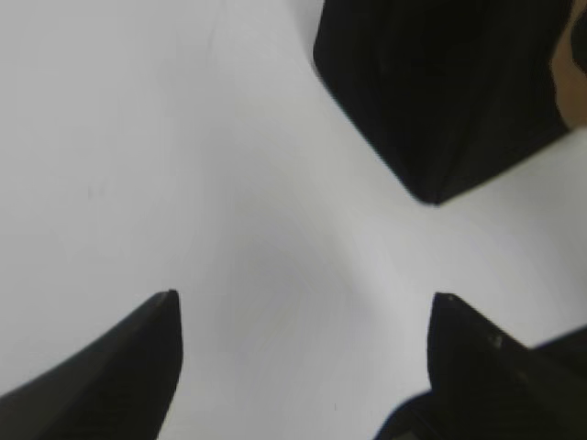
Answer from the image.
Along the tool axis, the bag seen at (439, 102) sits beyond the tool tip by 25.5 cm.
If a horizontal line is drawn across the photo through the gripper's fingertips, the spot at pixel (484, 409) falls below it.
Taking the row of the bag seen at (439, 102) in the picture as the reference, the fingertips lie below it.
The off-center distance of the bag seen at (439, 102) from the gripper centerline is 10.7 cm to the right.
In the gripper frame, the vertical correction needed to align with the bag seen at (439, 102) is 2.6 cm up.
